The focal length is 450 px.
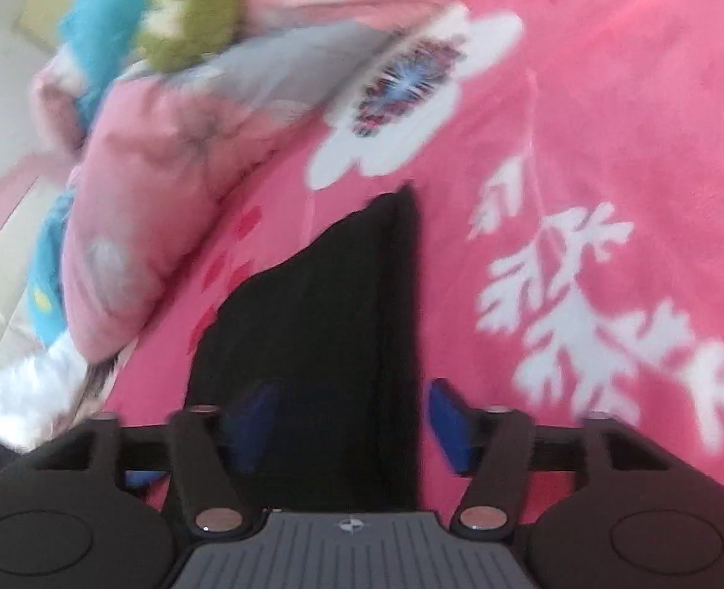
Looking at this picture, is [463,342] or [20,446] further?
[20,446]

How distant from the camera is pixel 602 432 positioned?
3.22 inches

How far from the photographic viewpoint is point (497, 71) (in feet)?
0.87

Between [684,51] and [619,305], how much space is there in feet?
0.42

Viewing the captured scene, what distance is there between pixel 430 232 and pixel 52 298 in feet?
2.20

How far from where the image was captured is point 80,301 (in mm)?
544

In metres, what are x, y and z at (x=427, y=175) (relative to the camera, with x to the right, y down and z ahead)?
(0.039, -0.071, 0.265)

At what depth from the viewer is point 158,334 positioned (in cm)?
50.2

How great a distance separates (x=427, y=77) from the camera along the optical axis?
34.4 cm

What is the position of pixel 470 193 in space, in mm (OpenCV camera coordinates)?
(55, -51, 223)

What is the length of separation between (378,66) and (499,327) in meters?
0.36

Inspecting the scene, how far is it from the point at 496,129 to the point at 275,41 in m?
0.28

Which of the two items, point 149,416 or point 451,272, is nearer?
point 451,272

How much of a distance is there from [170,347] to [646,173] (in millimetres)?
440

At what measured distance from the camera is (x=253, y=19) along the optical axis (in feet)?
1.33

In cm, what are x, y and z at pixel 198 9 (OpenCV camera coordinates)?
(-16.9, -29.7, 38.2)

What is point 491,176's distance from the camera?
0.22m

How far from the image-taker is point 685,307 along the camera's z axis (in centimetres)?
11.8

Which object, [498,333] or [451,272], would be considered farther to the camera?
[451,272]

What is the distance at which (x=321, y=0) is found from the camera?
14.86 inches

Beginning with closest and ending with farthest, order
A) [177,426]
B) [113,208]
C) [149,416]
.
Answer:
1. [177,426]
2. [149,416]
3. [113,208]

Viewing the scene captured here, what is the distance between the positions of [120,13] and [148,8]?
0.191 ft

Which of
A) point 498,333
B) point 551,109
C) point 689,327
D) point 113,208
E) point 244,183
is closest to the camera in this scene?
point 689,327
